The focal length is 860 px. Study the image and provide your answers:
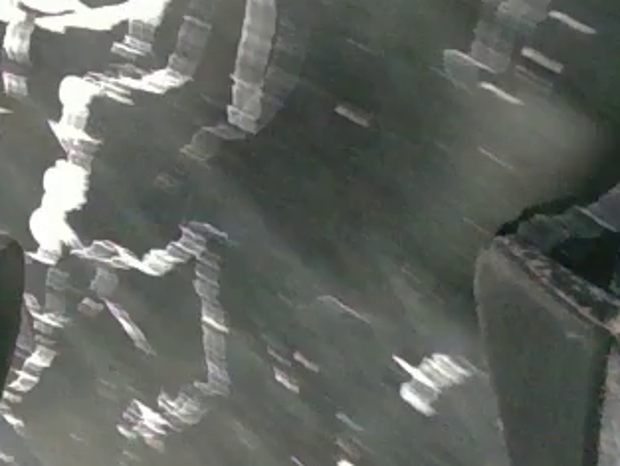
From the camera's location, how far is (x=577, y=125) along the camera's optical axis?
137mm

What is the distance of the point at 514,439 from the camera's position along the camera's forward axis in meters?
0.131

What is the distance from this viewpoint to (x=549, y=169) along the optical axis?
0.143 meters

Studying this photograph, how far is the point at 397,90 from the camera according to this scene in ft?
0.500

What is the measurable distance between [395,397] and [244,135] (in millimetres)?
62

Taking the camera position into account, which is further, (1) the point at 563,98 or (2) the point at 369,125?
(2) the point at 369,125

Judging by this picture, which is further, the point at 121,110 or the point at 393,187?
the point at 121,110

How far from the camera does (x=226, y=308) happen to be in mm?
196

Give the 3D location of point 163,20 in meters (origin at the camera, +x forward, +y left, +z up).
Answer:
(0.176, 0.031, 0.044)

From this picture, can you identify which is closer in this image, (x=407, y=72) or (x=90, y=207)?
(x=407, y=72)

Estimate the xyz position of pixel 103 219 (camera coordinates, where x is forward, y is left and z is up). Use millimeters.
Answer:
(209, 50, 4)

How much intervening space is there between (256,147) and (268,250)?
0.075 ft

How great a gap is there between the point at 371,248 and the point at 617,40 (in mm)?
62

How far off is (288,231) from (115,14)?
0.060 meters

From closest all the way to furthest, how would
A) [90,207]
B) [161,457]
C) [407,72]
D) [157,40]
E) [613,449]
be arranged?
[613,449] → [407,72] → [157,40] → [90,207] → [161,457]

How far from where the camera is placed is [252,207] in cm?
18.1

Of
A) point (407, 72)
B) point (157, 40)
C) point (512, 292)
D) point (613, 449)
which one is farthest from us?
point (157, 40)

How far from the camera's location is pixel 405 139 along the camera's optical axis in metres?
0.156

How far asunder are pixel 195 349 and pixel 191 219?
1.36 inches

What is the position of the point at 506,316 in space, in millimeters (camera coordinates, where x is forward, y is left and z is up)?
(133, -30, -12)

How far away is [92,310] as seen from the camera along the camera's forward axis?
0.737ft

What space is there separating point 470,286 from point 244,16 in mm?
67

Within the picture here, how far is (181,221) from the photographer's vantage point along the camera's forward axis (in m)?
0.194
